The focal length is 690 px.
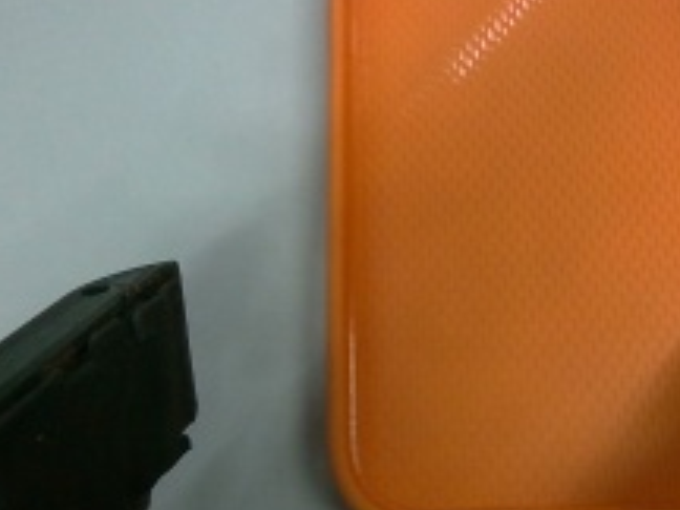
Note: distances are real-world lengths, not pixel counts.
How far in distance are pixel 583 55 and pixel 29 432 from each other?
0.108 metres

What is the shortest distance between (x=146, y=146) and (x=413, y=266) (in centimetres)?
5.7

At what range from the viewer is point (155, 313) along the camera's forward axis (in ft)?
0.284

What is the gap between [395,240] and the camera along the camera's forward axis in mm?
121

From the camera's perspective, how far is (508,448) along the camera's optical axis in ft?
0.351

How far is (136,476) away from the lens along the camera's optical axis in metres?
0.081

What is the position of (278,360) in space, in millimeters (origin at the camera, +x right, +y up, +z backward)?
(-10, -18, -120)

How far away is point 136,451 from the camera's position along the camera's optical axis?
0.268 feet

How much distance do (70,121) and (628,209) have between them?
0.349 ft

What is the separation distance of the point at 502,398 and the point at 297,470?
0.035 metres

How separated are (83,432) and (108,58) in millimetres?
93

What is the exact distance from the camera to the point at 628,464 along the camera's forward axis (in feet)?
0.336

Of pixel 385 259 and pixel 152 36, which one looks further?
pixel 152 36

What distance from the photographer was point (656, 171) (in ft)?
0.378

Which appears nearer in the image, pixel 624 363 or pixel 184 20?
pixel 624 363

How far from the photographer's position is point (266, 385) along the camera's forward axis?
119 millimetres

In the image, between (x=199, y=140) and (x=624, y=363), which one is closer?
(x=624, y=363)

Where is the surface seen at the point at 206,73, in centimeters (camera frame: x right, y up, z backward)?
(-2.5, 3.5, -14.0)

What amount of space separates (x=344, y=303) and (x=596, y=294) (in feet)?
0.141

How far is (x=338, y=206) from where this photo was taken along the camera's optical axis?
121 mm

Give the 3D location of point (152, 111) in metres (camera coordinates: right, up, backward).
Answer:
(-0.035, 0.027, -0.139)
